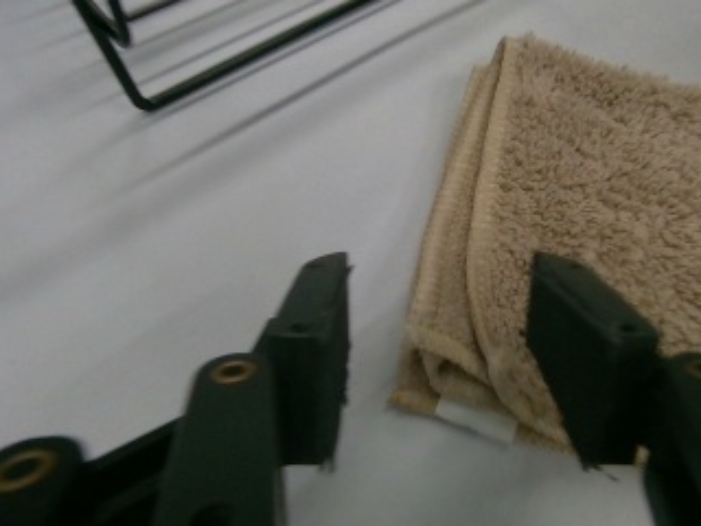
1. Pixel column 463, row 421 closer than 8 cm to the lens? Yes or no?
No.
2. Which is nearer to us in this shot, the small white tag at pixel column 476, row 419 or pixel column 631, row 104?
small white tag at pixel column 476, row 419
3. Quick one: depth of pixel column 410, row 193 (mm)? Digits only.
154
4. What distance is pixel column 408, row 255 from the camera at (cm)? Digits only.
14.4
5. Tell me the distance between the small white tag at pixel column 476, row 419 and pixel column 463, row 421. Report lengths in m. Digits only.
0.004
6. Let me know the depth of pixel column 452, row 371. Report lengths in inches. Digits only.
4.7
